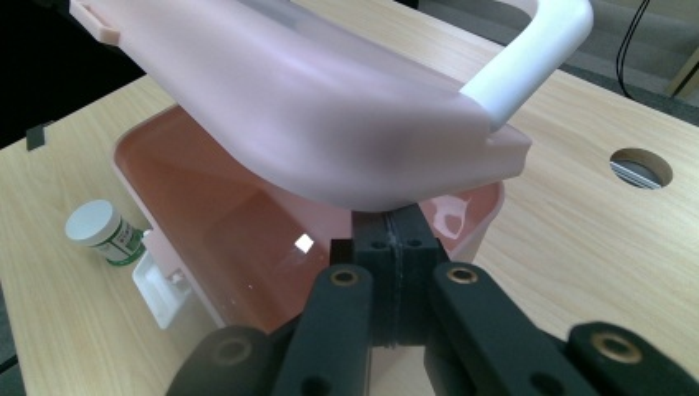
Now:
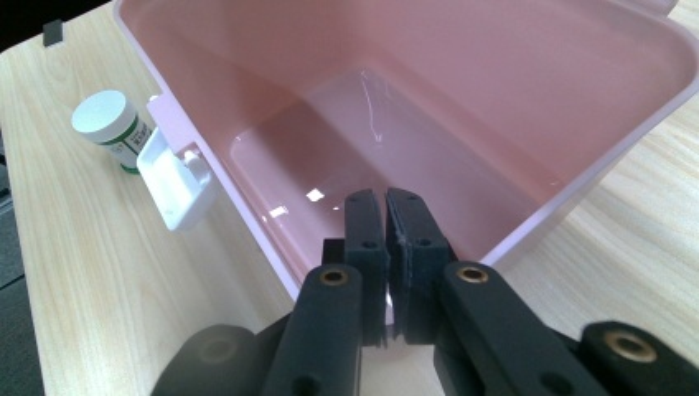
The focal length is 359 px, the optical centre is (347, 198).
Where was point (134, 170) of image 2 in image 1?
[118, 263]
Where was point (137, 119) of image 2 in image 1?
[122, 222]
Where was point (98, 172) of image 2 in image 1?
[85, 267]
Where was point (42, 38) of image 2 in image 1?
[25, 143]
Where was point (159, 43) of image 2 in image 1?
[142, 171]
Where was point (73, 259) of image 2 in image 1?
[66, 350]
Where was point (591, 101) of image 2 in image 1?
[466, 196]
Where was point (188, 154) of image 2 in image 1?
[175, 276]
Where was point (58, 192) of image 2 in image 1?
[48, 288]
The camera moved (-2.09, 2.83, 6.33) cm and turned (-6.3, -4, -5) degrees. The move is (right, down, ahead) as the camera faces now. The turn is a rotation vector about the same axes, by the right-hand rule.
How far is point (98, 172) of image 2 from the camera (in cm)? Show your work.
In image 1: (85, 267)
Lens distortion: small
Without the rotation = (85, 267) rotated by (6.3, 4, 5) degrees = (121, 204)
Disparity in y = 204 - 172 = 32 px
Pixels from centre = 204 - 198 = 6 px
Depth = (focal length · move down - pixels from centre · move ahead) / disparity = (359 · 2.83 - 6 · 6.33) / 32 = (1015.97 - 37.98) / 32 = 977.99 / 32 = 30.6 cm
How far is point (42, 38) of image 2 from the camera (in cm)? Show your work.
In image 1: (25, 143)
Lens distortion: small
Without the rotation = (25, 143) rotated by (6.3, 4, 5) degrees = (67, 80)
Disparity in y = 80 - 38 = 42 px
Pixels from centre = 80 - 198 = -118 px
Depth = (focal length · move down - pixels from centre · move ahead) / disparity = (359 · 2.83 - (-118) · 6.33) / 42 = (1015.97 - (-746.94)) / 42 = 1762.91 / 42 = 42.0 cm
